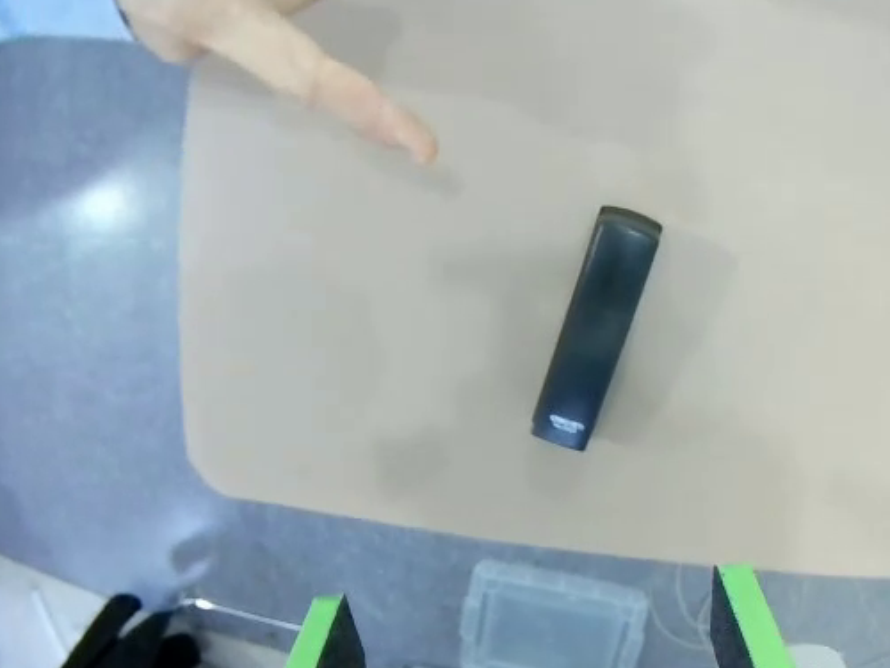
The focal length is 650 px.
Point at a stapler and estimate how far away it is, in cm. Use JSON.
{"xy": [595, 326], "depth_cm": 28.7}
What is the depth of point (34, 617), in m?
1.788
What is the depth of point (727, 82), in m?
0.286
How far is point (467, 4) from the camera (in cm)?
29.6
